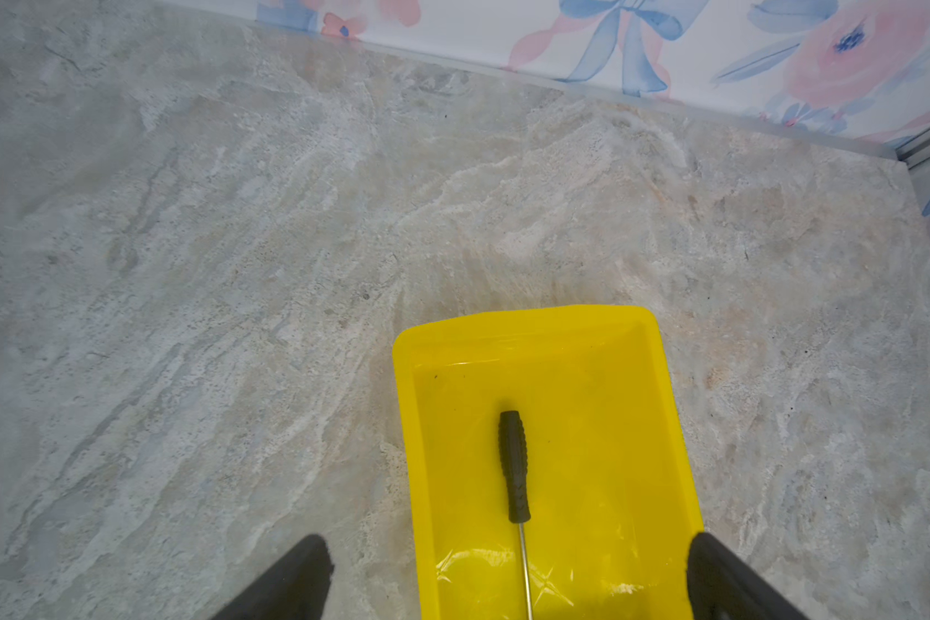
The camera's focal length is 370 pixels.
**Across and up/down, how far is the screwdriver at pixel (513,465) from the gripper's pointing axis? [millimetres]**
Right by 5 millimetres, down by 110 millimetres.

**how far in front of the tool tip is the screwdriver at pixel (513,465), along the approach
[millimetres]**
141 millimetres.

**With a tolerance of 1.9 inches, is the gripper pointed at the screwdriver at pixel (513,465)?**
No.

